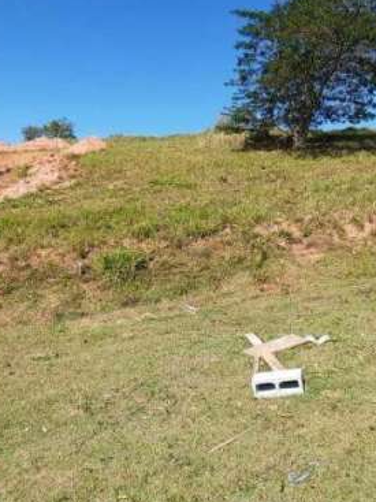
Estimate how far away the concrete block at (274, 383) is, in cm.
345.9
